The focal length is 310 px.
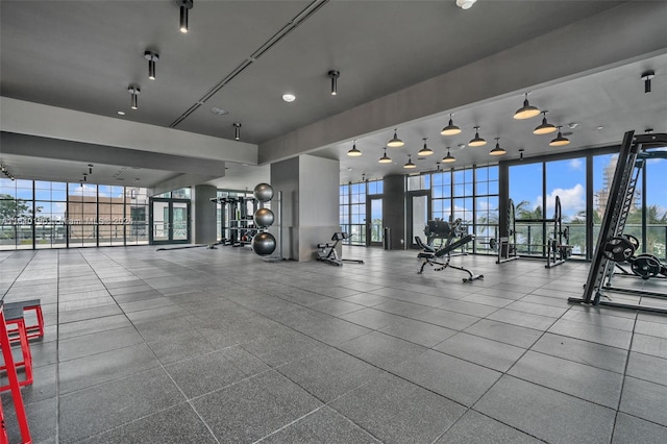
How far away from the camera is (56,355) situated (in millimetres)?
2646

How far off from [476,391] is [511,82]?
3.88m

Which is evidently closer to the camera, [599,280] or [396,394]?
[396,394]

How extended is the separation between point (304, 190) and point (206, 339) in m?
6.13

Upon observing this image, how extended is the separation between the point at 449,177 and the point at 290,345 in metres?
10.6

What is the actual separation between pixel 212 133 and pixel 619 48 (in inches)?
309

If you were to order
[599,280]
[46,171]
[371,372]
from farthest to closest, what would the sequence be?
[46,171] → [599,280] → [371,372]

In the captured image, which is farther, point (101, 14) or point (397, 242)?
point (397, 242)

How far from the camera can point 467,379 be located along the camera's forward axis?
2207mm

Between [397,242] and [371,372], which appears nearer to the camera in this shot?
[371,372]

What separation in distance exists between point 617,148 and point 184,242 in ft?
58.9

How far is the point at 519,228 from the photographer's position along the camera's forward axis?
10.4 m

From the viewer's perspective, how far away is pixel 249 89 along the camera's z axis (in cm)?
536

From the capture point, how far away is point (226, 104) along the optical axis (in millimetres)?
6035

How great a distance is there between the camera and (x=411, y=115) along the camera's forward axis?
5.28 metres

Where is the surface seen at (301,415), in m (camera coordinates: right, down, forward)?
(-0.19, 1.14, 1.81)

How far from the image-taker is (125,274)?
6.70 metres

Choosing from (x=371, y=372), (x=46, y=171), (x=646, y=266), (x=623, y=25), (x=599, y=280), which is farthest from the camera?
(x=46, y=171)

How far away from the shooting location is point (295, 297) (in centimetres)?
457

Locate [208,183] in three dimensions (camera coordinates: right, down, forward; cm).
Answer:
(-624, -190, 1537)

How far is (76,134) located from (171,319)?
529cm

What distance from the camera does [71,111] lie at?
6.23 meters

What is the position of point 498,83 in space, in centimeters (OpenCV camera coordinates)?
(226, -189, 420)
